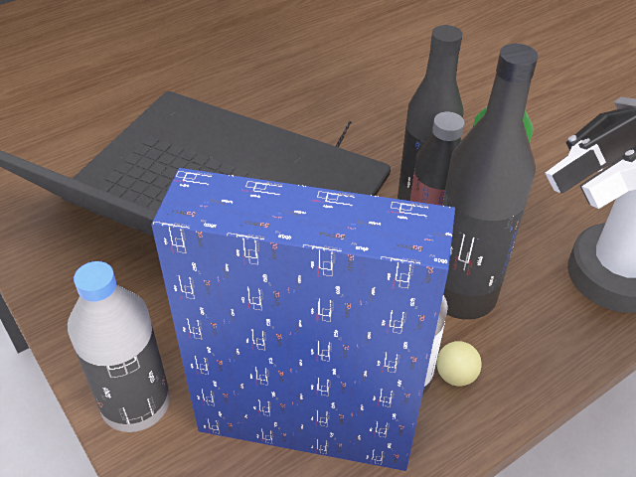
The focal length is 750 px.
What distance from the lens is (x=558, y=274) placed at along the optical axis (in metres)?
0.834

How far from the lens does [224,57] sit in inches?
43.90

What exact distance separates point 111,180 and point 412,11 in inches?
22.75

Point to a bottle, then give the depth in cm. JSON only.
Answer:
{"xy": [490, 189], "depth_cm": 65.4}

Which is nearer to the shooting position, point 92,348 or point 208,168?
point 92,348

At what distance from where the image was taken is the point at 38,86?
41.82 inches

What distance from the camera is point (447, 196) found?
70.1cm

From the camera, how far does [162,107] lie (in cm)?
101.2

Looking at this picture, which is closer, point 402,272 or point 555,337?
point 402,272

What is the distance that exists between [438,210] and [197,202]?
163 millimetres

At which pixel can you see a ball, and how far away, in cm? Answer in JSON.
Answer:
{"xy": [458, 363], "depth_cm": 70.8}

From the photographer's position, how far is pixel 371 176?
3.029 feet

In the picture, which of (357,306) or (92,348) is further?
(92,348)

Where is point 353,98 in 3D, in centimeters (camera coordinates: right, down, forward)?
(4.9, -19.5, 104.8)

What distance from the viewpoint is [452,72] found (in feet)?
2.498

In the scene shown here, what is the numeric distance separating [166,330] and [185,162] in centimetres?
24.7

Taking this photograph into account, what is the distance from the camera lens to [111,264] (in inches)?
33.05

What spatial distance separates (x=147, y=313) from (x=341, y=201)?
21.8cm

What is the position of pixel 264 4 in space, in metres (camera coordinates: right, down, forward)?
(-0.086, -0.379, 1.217)
